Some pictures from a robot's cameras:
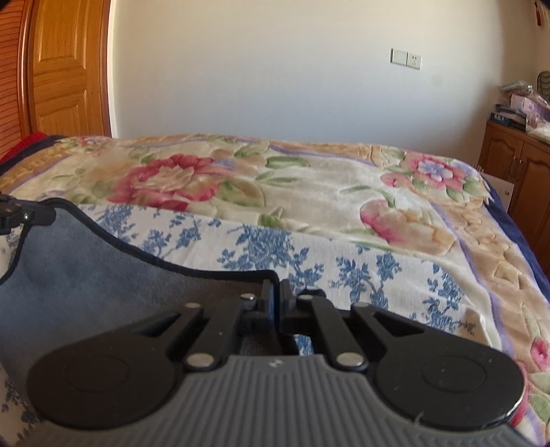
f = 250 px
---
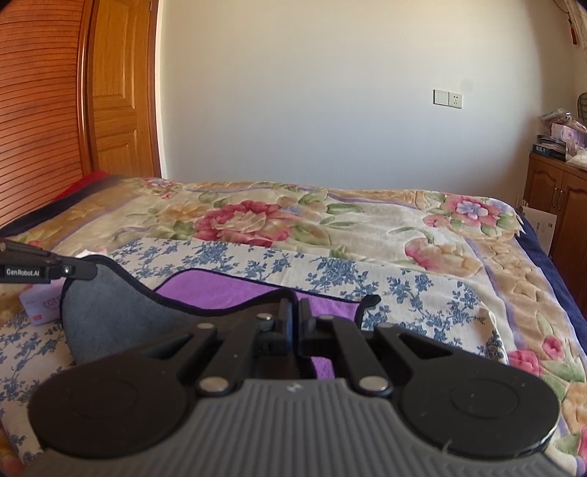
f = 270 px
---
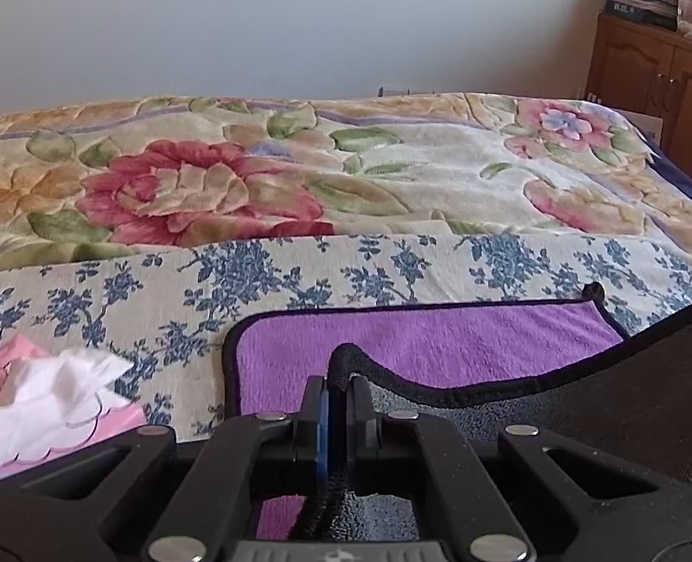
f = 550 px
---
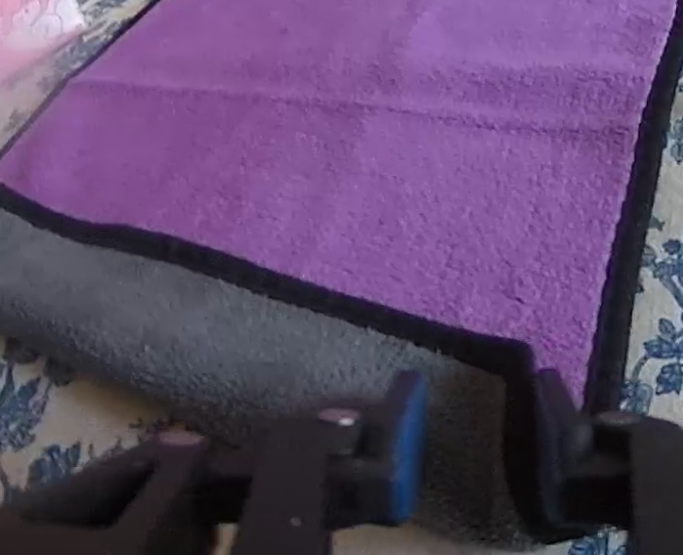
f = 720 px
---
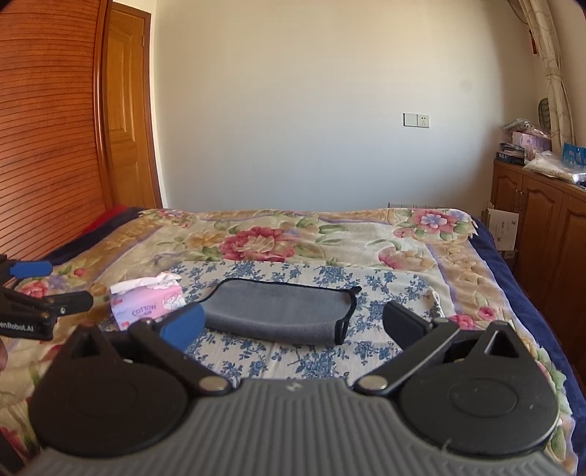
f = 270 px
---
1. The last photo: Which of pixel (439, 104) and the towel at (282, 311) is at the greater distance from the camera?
Pixel (439, 104).
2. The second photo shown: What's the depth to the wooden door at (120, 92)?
Approx. 129.9 centimetres.
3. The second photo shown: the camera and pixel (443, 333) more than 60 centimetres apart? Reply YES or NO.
NO.
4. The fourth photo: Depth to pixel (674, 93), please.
Approx. 22.1 centimetres.
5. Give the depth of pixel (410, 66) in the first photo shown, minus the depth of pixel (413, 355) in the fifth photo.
95.2 centimetres.
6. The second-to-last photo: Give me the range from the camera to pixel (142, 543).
Approx. 6.8 centimetres.
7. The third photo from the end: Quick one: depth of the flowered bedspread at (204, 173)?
Approx. 60.0 centimetres.
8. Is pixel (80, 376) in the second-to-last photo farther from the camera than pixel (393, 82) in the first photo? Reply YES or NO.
NO.
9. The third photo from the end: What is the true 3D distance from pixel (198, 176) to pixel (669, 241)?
Approx. 56.4 centimetres.
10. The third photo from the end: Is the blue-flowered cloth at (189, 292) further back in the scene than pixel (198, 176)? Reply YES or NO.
NO.
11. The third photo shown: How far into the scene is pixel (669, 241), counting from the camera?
Approx. 57.5 centimetres.
